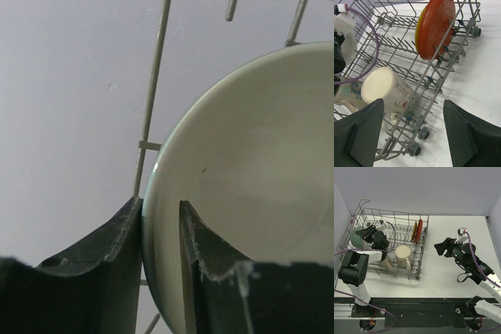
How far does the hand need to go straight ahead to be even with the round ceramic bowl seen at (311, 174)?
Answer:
0.031 m
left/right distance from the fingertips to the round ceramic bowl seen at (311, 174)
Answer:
0.087 m right
